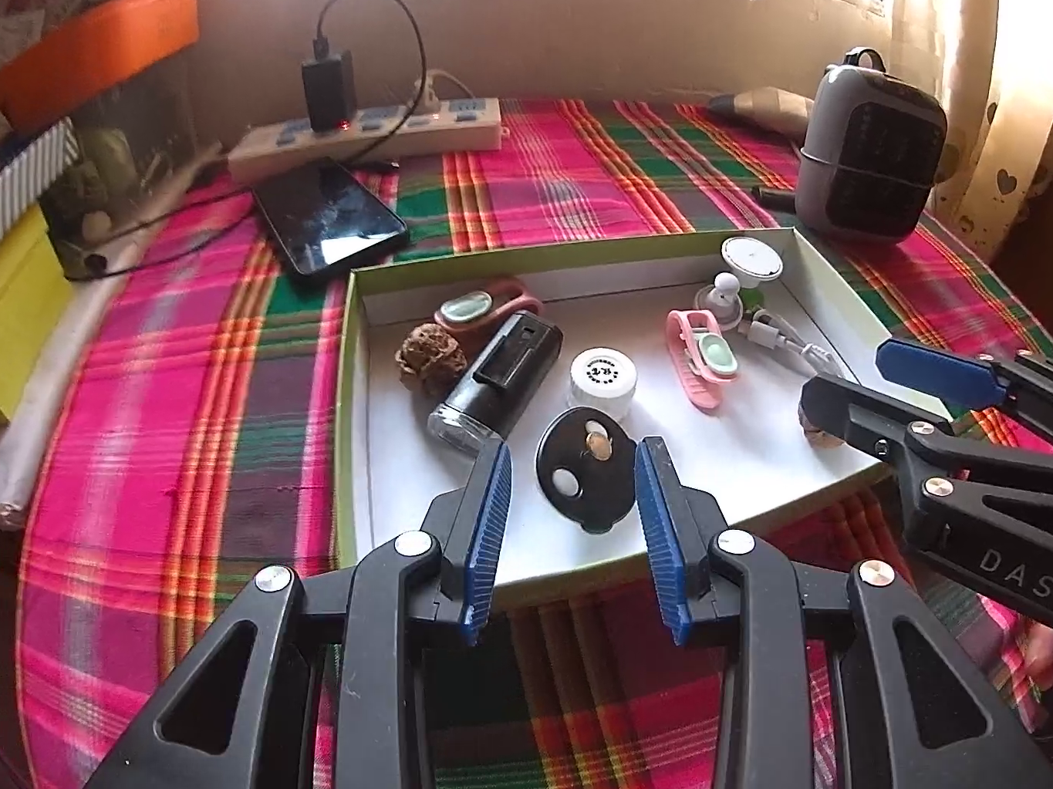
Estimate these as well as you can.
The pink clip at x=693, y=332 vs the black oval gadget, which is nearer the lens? The black oval gadget.
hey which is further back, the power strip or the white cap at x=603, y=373 The power strip.
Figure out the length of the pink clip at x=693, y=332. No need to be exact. Approx. 2 inches.
